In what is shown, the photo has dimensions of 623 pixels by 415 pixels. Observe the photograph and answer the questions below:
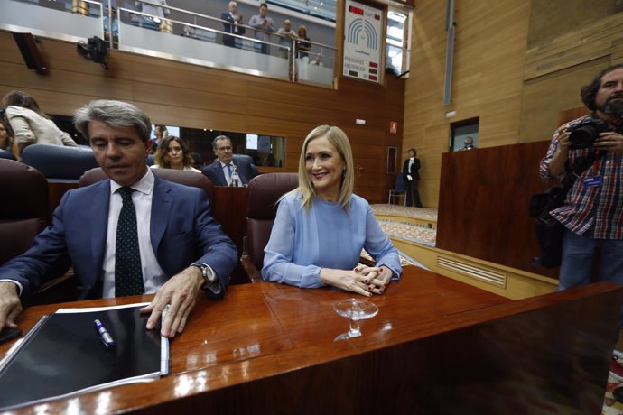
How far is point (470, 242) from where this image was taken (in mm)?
2654

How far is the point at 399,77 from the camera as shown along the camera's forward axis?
7555 mm

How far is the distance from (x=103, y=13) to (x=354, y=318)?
655cm

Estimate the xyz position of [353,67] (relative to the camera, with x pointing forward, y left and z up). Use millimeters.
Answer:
(6906, -1043, 3487)

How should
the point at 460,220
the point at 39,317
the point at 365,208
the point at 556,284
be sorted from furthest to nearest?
the point at 460,220, the point at 556,284, the point at 365,208, the point at 39,317

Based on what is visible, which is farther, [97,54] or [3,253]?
[97,54]

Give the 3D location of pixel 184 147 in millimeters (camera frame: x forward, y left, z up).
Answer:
(3041, 1387, 657)

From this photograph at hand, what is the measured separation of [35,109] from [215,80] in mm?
3489

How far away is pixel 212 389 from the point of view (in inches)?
12.7

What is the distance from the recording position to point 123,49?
202 inches

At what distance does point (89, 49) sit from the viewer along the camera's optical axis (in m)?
4.64

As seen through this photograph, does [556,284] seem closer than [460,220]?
Yes

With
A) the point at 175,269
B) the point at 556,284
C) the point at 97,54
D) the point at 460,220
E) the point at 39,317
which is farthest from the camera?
the point at 97,54

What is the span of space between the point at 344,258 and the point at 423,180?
6.60 metres

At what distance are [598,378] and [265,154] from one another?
240 inches

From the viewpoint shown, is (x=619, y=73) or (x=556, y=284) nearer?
(x=619, y=73)

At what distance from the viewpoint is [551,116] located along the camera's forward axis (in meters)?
4.50

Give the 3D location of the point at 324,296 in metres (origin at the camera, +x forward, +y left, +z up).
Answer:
(0.91, -0.04, -0.29)

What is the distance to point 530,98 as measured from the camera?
484 centimetres

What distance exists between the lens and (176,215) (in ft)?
3.70

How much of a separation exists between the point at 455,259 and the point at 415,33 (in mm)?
6903

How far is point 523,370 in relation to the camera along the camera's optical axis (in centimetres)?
60

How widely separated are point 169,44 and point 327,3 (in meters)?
6.51
